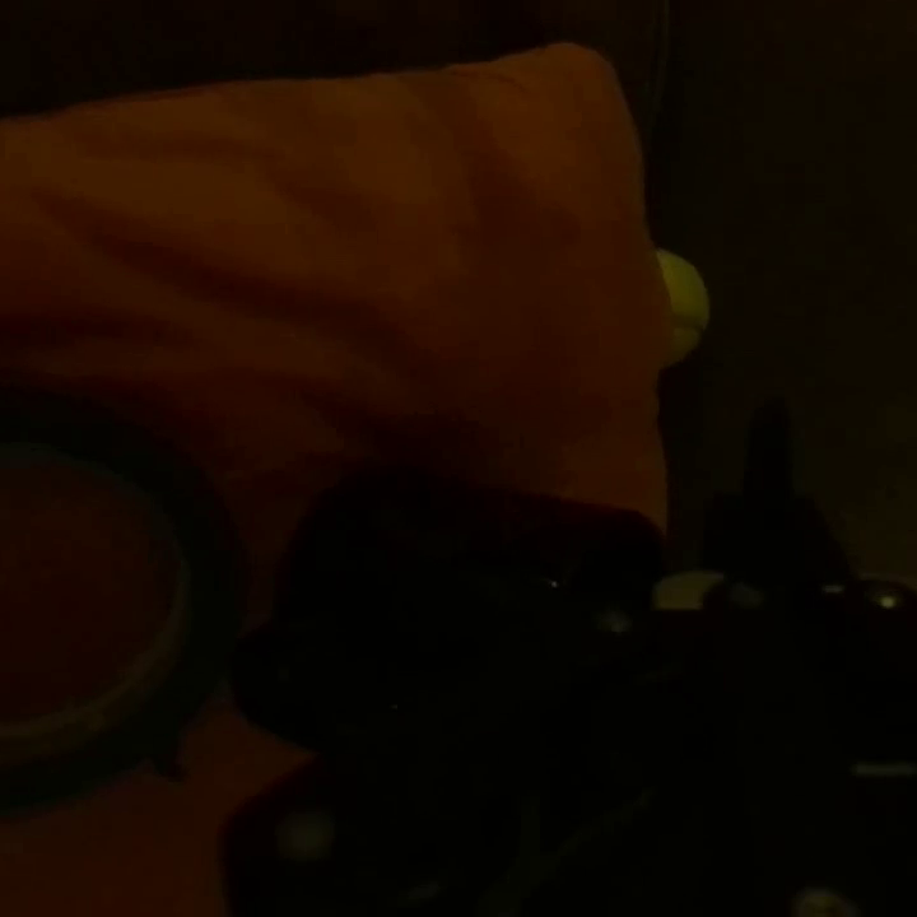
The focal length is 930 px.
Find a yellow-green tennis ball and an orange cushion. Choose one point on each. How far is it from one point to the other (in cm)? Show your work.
Yellow-green tennis ball: at (690, 301), depth ~ 44.9 cm
Orange cushion: at (329, 269), depth ~ 27.1 cm
Gap in the image plane ~ 12.6 cm
Depth gap = 44.9 - 27.1 = 17.8 cm
Distance = sqrt(gap in the image plane**2 + depth gap**2) = sqrt(12.6**2 + 17.8**2) = 21.8 cm
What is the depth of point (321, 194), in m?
0.275
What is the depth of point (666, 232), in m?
0.461
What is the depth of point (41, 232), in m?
0.237
